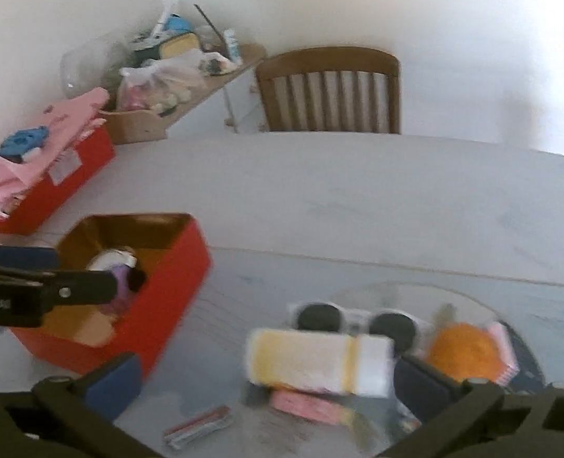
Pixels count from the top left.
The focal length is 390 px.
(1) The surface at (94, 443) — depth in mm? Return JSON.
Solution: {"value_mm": 56}
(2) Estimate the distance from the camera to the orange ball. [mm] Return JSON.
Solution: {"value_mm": 229}
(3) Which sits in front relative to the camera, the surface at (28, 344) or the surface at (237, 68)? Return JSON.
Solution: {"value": "surface at (28, 344)"}
